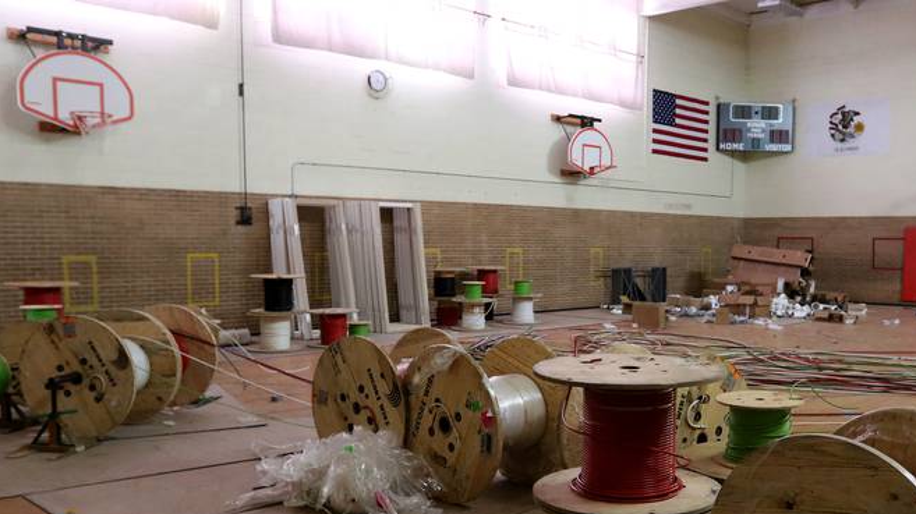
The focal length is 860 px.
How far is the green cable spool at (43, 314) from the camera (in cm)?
555.9
